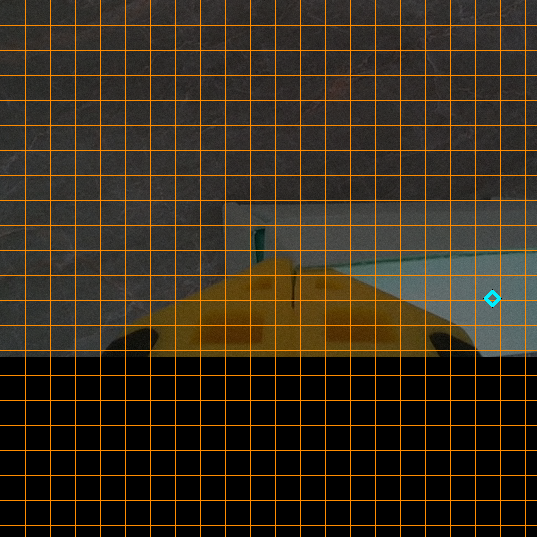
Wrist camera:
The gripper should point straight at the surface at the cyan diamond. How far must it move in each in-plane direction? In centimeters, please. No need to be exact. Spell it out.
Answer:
right six centimetres, down three centimetres
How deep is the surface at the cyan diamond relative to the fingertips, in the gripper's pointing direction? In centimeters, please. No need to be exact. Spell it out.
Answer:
two centimetres
